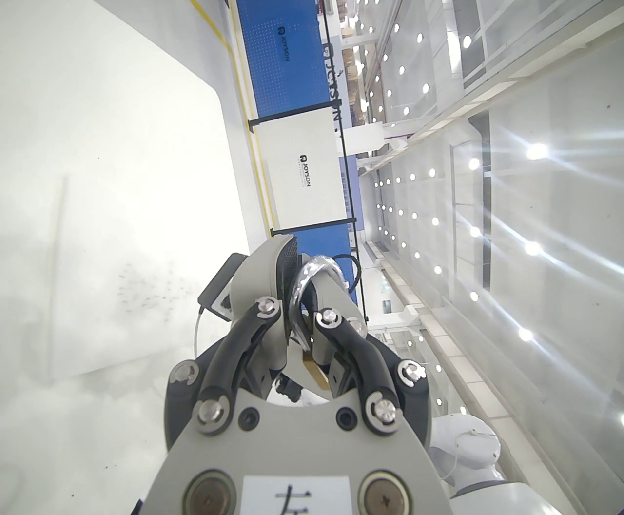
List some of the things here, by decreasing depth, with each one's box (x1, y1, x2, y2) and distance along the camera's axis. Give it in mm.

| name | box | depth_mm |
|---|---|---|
| blue barrier panel | [292, 224, 357, 304] | 3056 |
| white barrier panel | [254, 107, 347, 228] | 2834 |
| blue barrier panel | [237, 0, 330, 117] | 2484 |
| black rectangular device | [197, 253, 248, 321] | 230 |

